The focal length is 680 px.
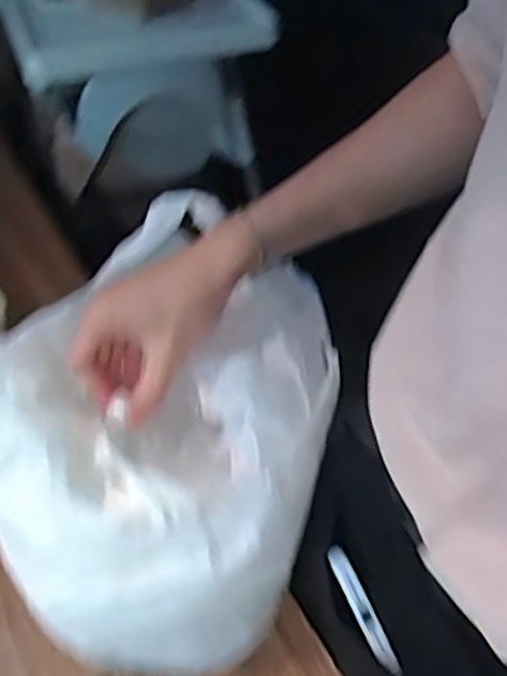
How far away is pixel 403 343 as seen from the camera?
32.3cm

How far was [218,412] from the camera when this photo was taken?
1.573 ft

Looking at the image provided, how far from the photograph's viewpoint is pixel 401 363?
31.9 cm

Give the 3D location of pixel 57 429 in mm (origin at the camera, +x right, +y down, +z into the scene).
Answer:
(-123, 56, 432)

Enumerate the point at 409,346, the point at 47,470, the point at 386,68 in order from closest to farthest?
the point at 409,346 → the point at 47,470 → the point at 386,68

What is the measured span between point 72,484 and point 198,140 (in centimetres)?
99.9

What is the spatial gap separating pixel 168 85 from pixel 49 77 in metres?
0.191

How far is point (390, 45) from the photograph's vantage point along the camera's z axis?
1.883 m

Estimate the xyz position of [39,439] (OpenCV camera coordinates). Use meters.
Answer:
(-0.130, 0.061, 0.419)

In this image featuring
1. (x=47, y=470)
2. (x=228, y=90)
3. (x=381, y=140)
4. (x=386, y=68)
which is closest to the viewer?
(x=47, y=470)

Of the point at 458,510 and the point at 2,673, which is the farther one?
the point at 2,673

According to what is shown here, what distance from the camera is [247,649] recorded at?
1.655ft

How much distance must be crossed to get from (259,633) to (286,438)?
0.518ft

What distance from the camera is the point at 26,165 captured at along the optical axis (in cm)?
143.3

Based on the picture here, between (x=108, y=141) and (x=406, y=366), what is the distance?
94.7cm

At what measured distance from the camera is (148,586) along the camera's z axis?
0.421 metres

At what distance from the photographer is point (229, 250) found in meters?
0.459

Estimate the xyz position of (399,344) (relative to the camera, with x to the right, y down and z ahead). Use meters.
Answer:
(0.069, 0.003, 0.325)

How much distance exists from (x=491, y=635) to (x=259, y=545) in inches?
6.88

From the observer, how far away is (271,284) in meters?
0.554

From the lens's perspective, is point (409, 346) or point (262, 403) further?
point (262, 403)

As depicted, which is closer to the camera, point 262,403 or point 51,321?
point 262,403

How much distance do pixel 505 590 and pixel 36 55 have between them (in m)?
0.967
